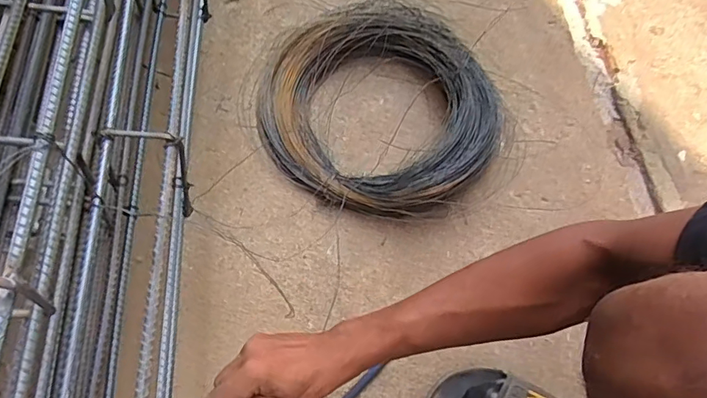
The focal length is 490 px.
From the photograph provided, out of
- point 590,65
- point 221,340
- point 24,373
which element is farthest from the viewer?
point 590,65

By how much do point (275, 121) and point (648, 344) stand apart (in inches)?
21.90

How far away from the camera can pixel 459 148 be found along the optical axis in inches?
24.58

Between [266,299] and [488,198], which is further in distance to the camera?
[488,198]

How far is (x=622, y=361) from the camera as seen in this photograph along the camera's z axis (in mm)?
211

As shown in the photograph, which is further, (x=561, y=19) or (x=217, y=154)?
(x=561, y=19)

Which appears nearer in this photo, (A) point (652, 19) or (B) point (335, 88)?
(B) point (335, 88)

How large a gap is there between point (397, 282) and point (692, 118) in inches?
20.98

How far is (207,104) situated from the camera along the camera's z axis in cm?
73.0

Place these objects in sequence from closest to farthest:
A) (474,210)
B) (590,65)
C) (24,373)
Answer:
(24,373) < (474,210) < (590,65)

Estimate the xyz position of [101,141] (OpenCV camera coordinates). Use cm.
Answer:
(-20.1, -4.6, 38.3)

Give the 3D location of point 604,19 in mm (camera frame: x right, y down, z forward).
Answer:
(419, -299, 857)

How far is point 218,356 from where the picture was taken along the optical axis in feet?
1.838

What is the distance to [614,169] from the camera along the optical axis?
0.725m

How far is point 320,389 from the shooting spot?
1.342 ft

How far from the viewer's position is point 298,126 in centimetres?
69.2

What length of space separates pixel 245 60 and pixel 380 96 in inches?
8.71

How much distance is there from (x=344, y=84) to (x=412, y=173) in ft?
0.706

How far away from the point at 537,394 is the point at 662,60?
597 mm

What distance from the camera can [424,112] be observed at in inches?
29.63

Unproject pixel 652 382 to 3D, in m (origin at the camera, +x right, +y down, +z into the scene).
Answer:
(0.116, 0.072, 0.194)

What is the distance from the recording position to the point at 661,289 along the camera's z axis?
212mm

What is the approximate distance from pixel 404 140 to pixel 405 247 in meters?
0.170
